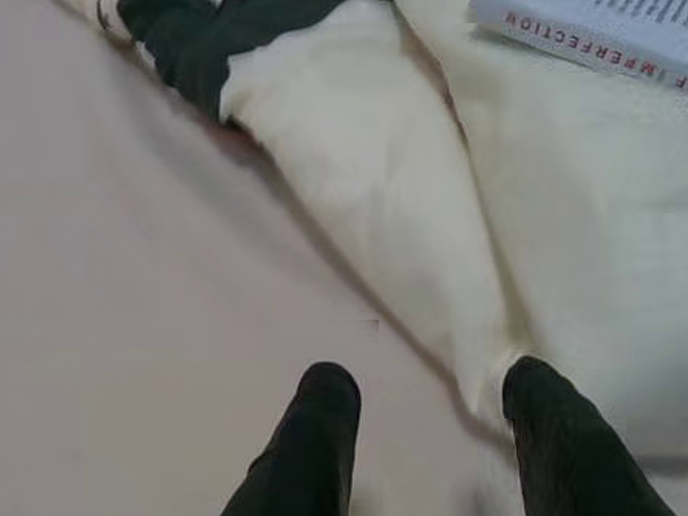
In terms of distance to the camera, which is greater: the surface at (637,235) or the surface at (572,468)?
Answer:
The surface at (637,235)
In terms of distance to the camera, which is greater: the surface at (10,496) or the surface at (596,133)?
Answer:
The surface at (10,496)
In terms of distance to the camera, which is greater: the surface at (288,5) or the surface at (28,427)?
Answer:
The surface at (288,5)
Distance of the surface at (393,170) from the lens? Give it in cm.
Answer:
Around 21.8 cm
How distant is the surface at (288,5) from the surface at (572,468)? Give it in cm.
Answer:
Around 27.9 cm
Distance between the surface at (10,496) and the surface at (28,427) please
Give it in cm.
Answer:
Around 2.5 cm
